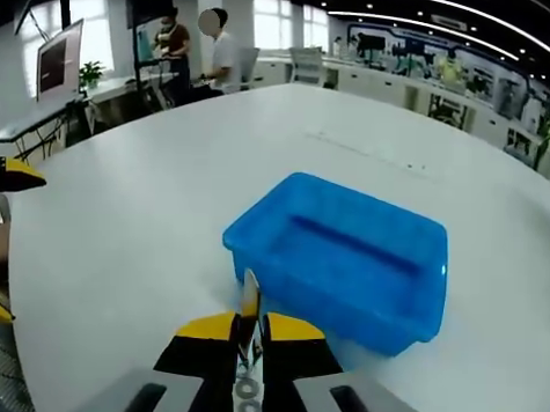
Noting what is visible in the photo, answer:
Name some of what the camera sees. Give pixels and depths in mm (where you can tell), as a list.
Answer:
- washers (248, 405)
- tweezers (249, 300)
- container (344, 256): 231 mm

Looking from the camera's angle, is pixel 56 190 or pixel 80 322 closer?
pixel 80 322

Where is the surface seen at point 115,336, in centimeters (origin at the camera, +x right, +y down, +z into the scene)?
(-12.4, 10.8, 14.6)

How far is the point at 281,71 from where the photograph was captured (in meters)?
2.820

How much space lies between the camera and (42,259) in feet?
0.611

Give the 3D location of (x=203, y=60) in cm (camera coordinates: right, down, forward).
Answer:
(-123.2, -260.4, 368.6)

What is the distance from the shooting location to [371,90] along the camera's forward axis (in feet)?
7.319

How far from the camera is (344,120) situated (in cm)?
59.4

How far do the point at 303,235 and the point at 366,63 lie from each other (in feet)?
17.888

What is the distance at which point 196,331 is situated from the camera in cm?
7.9

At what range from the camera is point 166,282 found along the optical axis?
197 millimetres

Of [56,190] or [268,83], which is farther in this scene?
[268,83]

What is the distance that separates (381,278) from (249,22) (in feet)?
14.823

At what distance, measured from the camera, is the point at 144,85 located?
1642mm

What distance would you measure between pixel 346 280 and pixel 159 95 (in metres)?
2.285

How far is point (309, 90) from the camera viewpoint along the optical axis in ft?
2.978

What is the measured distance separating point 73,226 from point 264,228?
252mm

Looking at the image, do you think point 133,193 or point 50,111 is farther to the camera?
point 50,111
